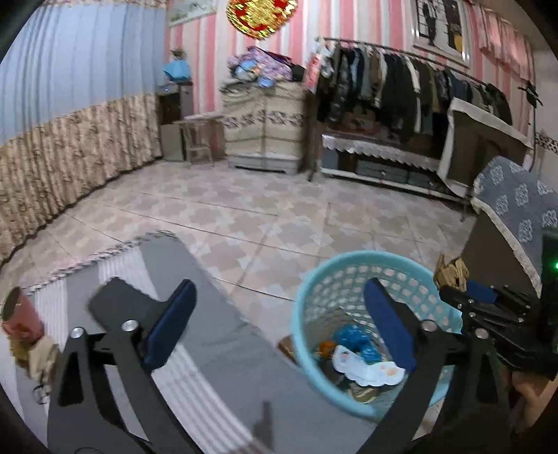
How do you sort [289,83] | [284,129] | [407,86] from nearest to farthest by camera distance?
[407,86] → [289,83] → [284,129]

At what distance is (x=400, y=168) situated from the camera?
1.742 metres

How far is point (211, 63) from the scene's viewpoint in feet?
6.581

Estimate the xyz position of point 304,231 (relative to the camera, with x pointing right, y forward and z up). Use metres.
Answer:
(0.151, 1.249, -0.055)

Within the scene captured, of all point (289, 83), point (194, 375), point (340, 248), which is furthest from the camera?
point (289, 83)

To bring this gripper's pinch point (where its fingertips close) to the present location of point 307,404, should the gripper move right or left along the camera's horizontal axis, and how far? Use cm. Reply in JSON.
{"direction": "right", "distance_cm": 2.8}

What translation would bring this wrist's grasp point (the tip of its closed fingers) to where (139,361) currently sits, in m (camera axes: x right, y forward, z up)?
(-0.044, -0.083, -0.010)

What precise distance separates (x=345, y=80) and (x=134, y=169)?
8.610ft

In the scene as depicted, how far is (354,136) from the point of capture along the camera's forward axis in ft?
6.096

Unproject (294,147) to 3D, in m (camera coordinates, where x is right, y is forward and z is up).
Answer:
(0.144, 1.891, 0.679)

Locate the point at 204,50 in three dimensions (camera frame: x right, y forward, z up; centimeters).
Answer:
(-92.5, 192.1, 213.4)

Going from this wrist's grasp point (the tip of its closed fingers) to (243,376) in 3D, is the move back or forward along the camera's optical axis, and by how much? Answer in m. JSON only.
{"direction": "forward", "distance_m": 0.048}

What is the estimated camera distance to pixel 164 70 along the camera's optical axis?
75.05 inches

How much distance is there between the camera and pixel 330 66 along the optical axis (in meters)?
1.405

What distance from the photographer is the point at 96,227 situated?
1.208 m

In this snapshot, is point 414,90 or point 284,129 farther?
point 284,129

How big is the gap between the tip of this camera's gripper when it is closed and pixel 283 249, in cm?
98.9

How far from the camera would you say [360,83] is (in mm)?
1339

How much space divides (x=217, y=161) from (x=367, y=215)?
178.4 centimetres

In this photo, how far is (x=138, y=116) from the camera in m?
2.031

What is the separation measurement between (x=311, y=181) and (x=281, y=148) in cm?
40.9

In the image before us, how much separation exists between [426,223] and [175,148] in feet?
9.241

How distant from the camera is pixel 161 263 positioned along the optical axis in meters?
0.310

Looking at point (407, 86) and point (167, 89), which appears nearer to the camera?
point (407, 86)

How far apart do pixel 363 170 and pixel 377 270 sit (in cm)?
174.5

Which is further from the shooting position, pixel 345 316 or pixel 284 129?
pixel 284 129

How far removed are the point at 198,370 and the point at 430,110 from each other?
2.006 m
